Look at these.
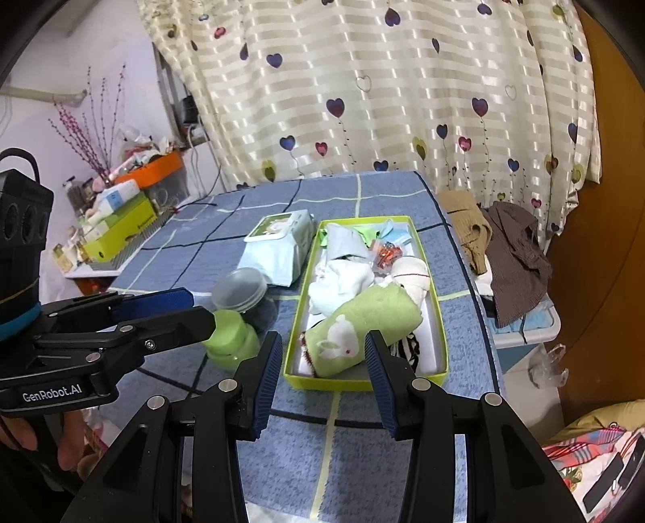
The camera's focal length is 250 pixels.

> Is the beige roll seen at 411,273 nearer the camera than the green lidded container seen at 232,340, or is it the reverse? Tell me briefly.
Closer: the green lidded container
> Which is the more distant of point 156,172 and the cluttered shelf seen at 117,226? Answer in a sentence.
That's point 156,172.
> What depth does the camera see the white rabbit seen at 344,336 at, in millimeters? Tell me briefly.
Estimated at 213 mm.
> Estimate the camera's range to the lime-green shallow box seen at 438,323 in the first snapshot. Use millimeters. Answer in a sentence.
It's about 233 mm away.
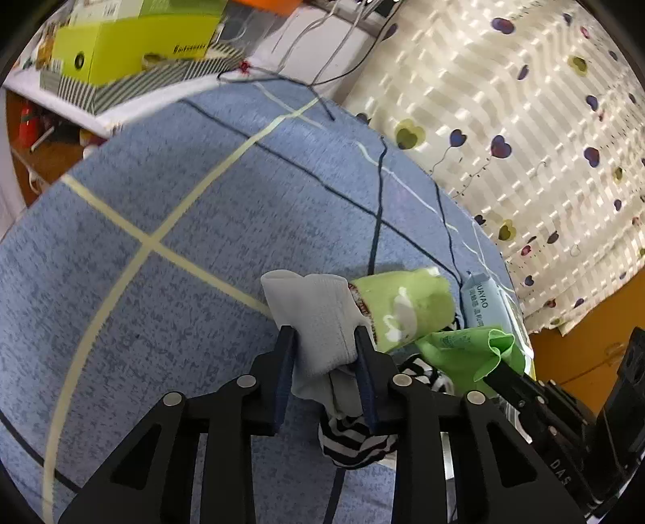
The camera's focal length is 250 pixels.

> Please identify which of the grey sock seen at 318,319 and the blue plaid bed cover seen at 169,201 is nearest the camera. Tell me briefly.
the grey sock
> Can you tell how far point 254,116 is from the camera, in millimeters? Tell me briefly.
Looks like 252 mm.
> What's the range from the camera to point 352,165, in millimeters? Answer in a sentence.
Its depth is about 310 mm.
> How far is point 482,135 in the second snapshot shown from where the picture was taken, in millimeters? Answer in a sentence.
Its depth is about 449 mm.
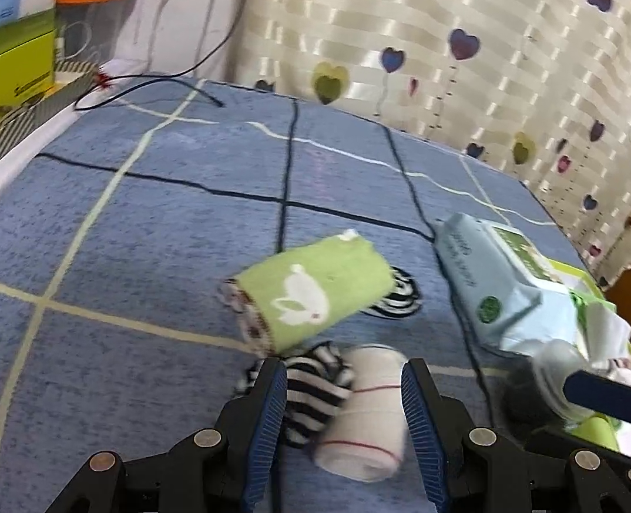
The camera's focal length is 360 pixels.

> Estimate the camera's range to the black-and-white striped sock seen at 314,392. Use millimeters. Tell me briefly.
164 mm.
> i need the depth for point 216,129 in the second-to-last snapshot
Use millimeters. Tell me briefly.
Estimated at 205 mm.
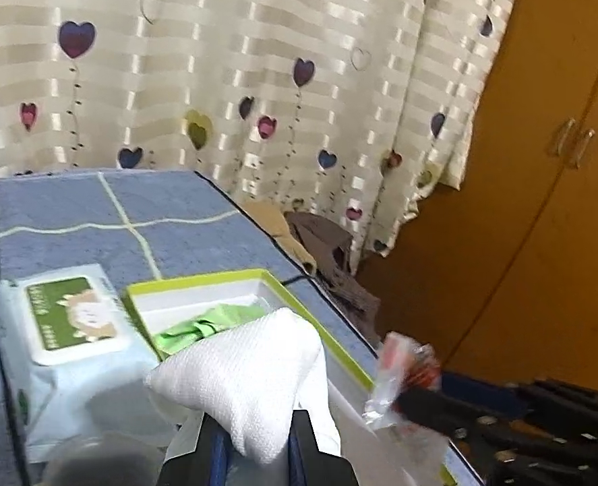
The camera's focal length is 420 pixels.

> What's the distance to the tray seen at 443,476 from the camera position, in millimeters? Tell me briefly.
Depth: 269 mm.
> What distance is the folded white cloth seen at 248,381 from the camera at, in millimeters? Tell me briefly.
Close to 106 mm.
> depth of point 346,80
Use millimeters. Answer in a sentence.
I'd say 872 mm.
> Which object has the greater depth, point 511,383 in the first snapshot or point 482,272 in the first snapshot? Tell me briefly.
point 511,383 in the first snapshot
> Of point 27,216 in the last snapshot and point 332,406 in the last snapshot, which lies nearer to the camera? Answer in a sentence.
It looks like point 332,406 in the last snapshot is nearer.
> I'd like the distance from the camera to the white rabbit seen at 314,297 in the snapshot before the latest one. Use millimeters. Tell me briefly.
Roughly 228 mm from the viewpoint.
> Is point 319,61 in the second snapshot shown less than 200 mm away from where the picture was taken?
no
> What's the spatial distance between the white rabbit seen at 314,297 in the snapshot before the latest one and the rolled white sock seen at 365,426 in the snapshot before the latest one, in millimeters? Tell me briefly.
About 91 mm apart.
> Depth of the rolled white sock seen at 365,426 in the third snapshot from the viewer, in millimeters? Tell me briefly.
Roughly 162 mm from the viewpoint.
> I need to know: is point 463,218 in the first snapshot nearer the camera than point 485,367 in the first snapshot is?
no
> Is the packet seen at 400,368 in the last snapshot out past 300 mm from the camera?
no
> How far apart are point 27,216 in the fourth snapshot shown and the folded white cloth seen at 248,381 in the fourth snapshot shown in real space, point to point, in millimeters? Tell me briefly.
~450 mm
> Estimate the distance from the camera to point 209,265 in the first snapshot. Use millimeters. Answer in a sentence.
The depth is 439 mm.
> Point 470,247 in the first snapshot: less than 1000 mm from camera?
yes
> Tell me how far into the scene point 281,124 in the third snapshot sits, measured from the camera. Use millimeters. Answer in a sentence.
That's 473 mm.
